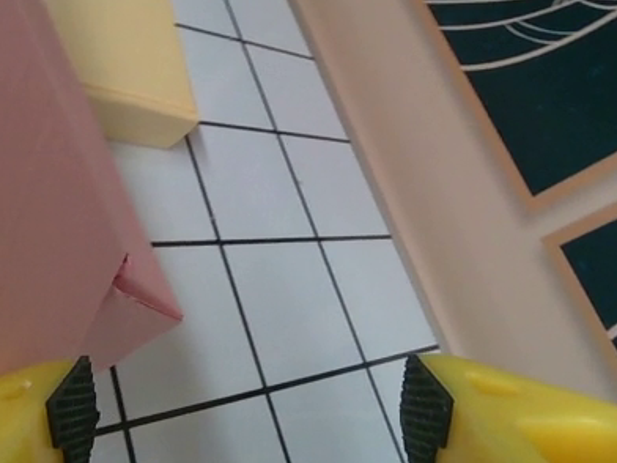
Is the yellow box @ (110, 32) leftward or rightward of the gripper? left
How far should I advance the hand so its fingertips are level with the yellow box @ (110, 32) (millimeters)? 329
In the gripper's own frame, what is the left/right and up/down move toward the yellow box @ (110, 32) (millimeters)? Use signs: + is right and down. (-84, 31)
